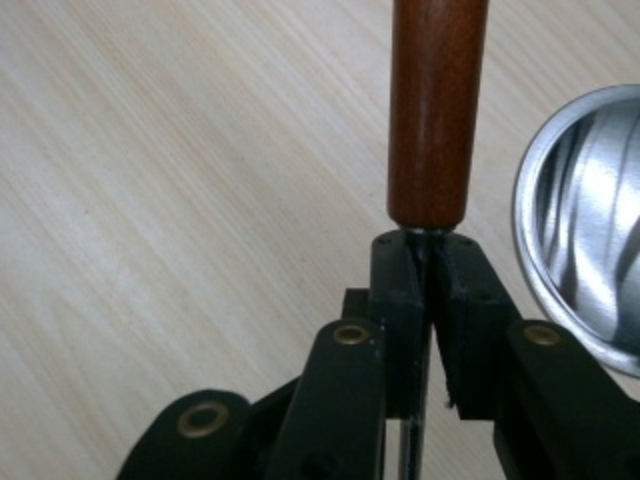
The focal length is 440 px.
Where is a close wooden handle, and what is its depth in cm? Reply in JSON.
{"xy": [439, 25], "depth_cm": 7.9}
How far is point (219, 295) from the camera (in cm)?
18.8
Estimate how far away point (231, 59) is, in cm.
20.7
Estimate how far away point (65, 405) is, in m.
0.174
